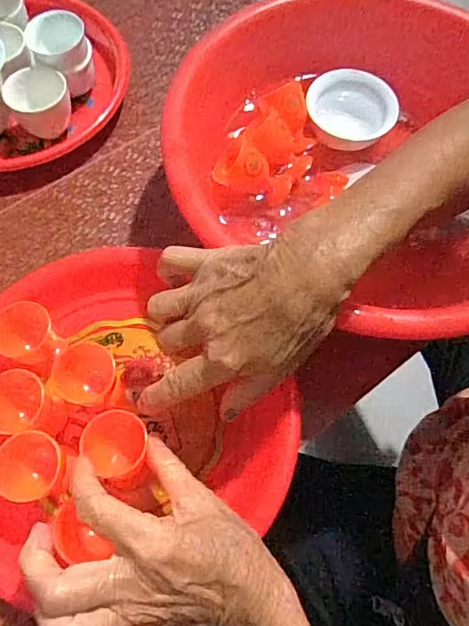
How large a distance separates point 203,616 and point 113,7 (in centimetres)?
57.8

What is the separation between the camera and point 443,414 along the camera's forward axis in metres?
0.487

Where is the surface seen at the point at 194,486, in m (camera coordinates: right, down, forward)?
(-0.025, 0.104, 0.304)

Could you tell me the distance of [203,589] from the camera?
269 millimetres

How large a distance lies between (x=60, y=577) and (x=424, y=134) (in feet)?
1.064

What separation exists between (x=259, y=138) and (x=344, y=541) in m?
0.399

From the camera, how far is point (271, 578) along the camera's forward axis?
0.283m

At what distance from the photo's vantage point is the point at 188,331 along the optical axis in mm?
302

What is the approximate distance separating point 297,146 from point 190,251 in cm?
18.9

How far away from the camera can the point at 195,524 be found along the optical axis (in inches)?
11.00

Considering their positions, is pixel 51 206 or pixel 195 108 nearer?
pixel 195 108

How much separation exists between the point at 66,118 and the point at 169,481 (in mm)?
362

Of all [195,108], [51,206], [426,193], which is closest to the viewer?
[426,193]

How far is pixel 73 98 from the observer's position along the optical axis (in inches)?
19.26

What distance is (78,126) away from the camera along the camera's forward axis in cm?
47.9

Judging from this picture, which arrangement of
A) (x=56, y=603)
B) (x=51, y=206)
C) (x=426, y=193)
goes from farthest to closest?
(x=51, y=206)
(x=426, y=193)
(x=56, y=603)

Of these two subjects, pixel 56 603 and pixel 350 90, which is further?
pixel 350 90

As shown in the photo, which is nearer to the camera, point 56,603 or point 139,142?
point 56,603

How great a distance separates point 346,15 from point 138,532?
17.25 inches

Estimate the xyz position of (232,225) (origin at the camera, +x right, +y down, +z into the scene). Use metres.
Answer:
(-0.002, -0.072, 0.398)

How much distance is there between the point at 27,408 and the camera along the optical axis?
1.151 ft

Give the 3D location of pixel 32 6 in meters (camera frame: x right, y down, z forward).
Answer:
(-0.220, -0.334, 0.517)

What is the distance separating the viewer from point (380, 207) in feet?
0.876
